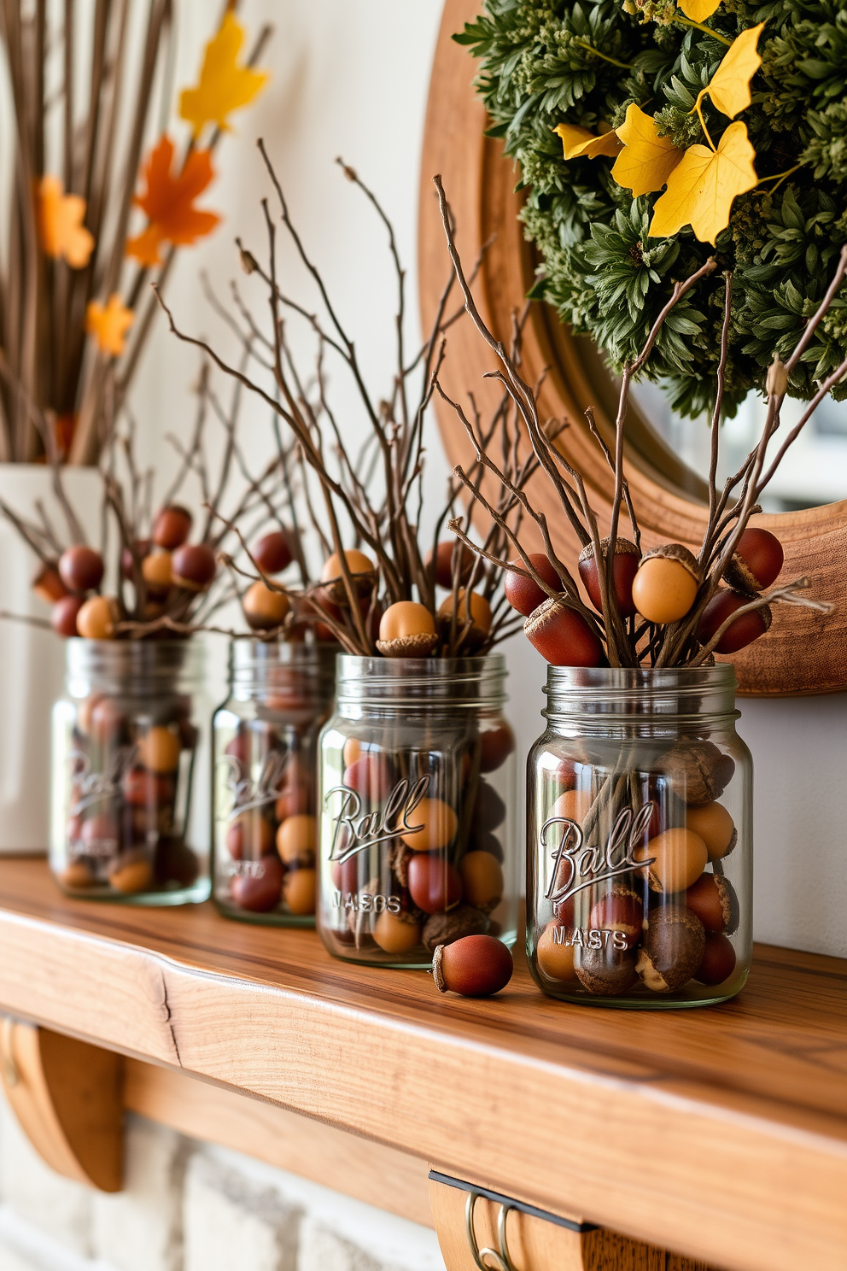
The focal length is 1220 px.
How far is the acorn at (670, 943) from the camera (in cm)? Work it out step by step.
Edge pixels: (670, 904), (670, 990)
True span ≈ 3.4 cm
Apparent span = 990 − 904 = 86 px
Depth = focal length × true span ÷ apparent span = 1220 × 3.4 ÷ 86 = 48.2 cm
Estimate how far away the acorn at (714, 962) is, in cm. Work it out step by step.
Edge pixels: (721, 933), (706, 985)
True span ≈ 2.2 cm
Apparent span = √((721 − 706)² + (985 − 933)²) = 54 px
Depth = focal length × true span ÷ apparent span = 1220 × 2.2 ÷ 54 = 49.7 cm
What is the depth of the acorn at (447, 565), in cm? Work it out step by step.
Edge pixels: (427, 565), (481, 565)
True span ≈ 2.9 cm
Apparent span = 481 − 427 = 54 px
Depth = focal length × true span ÷ apparent span = 1220 × 2.9 ÷ 54 = 65.5 cm
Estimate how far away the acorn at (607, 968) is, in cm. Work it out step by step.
Edge pixels: (576, 971), (635, 971)
True span ≈ 2.4 cm
Apparent span = 635 − 576 = 59 px
Depth = focal length × true span ÷ apparent span = 1220 × 2.4 ÷ 59 = 49.6 cm
